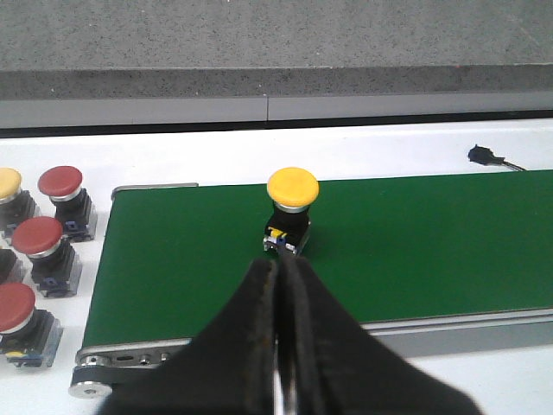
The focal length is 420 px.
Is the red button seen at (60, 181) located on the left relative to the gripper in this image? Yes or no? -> yes
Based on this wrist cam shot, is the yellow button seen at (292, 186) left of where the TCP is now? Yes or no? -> no
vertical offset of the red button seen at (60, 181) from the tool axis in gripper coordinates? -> down by 5.9 centimeters
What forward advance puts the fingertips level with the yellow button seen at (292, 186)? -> roughly 19.6 centimeters
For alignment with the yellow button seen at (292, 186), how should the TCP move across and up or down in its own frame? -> right by 1.4 centimeters, down by 3.5 centimeters
